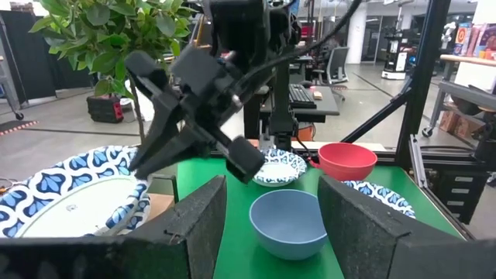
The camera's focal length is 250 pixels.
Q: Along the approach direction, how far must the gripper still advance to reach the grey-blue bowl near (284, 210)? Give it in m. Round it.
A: 0.35 metres
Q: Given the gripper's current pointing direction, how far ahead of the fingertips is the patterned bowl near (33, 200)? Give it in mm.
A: 162 millimetres
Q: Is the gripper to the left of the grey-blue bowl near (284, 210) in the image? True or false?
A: true
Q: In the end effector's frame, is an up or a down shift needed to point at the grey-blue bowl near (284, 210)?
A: down
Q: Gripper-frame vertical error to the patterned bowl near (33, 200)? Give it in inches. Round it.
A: 4 inches down
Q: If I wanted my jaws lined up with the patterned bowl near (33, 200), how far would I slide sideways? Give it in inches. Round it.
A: 11 inches left
